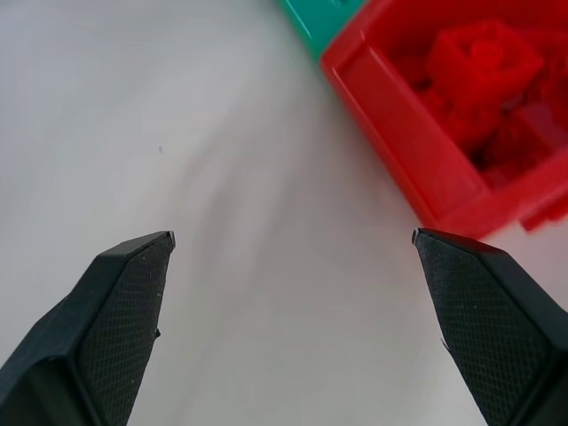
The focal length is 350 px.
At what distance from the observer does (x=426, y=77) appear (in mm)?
160

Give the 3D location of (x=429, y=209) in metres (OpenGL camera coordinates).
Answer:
(0.056, 0.001, -0.131)

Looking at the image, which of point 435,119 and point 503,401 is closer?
point 503,401

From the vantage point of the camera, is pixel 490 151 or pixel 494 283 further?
pixel 490 151

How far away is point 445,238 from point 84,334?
83 mm

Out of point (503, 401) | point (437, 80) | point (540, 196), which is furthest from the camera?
point (437, 80)

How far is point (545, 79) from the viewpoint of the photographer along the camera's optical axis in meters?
0.15

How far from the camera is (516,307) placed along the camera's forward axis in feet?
0.20

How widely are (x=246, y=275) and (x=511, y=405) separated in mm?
116

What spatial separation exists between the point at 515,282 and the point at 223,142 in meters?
0.17

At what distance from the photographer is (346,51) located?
6.07 inches

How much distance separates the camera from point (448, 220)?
0.12 metres

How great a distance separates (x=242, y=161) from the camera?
19.7 centimetres

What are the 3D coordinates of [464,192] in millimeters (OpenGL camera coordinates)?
(65, 7, -122)

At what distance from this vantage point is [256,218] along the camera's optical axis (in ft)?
0.59

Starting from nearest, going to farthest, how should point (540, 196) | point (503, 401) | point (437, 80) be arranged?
point (503, 401) < point (540, 196) < point (437, 80)

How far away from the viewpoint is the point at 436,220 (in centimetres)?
12.9

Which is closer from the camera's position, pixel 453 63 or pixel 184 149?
pixel 453 63

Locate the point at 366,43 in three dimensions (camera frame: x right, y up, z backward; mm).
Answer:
(38, 73, -150)

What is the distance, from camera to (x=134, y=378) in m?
0.07

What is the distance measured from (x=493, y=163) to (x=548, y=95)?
0.113 feet

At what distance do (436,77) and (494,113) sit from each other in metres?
0.03

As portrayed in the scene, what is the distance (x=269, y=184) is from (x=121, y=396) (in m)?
0.14
